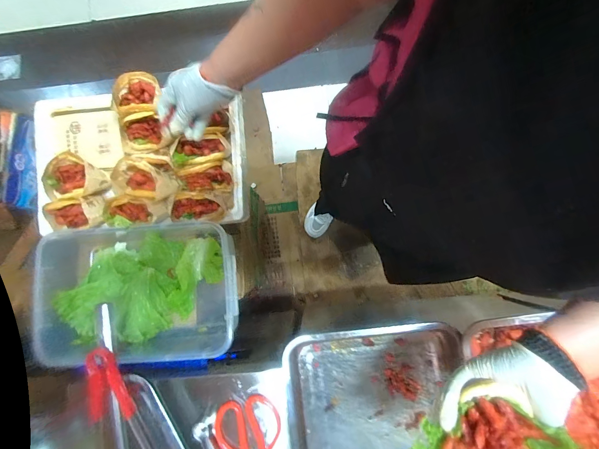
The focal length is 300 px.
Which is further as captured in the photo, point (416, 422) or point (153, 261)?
point (153, 261)

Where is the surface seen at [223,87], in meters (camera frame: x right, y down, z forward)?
(-0.108, -0.194, 0.428)

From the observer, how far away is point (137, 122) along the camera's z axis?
615mm

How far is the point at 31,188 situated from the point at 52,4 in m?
0.931

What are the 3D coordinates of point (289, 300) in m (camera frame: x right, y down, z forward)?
(-0.045, 0.334, 1.322)

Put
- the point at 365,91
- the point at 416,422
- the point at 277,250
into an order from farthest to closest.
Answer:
the point at 277,250, the point at 416,422, the point at 365,91

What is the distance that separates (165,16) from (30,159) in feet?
2.971

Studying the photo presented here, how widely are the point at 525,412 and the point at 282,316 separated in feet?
3.279

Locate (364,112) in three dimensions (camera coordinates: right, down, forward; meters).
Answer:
(0.088, -0.151, 0.406)

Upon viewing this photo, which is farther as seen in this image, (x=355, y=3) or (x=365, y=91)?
(x=365, y=91)

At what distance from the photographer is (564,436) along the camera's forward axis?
30.0 centimetres

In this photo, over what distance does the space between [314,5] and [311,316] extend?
3.800 feet

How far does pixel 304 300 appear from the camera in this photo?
4.368 ft

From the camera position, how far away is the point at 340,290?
1349 mm

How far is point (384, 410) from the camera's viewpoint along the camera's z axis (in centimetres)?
51.7

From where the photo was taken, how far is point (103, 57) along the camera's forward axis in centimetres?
149.6

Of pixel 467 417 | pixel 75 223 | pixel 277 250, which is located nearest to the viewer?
pixel 467 417

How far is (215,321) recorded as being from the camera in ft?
2.248

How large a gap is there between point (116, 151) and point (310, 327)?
38.26 inches

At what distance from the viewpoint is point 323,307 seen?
1.322 meters

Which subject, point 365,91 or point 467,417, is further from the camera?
point 365,91

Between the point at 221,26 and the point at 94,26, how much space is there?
0.582 meters

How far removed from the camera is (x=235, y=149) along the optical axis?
25.57 inches
